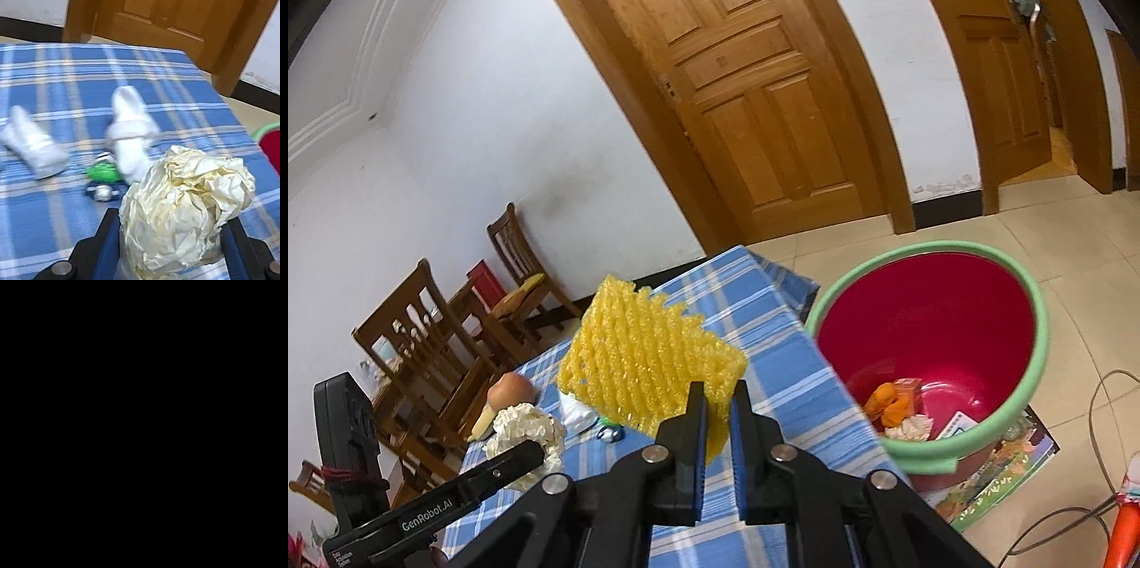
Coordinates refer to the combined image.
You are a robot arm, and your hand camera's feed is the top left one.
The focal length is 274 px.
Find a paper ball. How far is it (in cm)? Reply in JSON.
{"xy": [184, 211], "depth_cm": 9.6}
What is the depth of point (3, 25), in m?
1.246
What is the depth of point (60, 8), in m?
1.208
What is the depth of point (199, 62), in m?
1.625
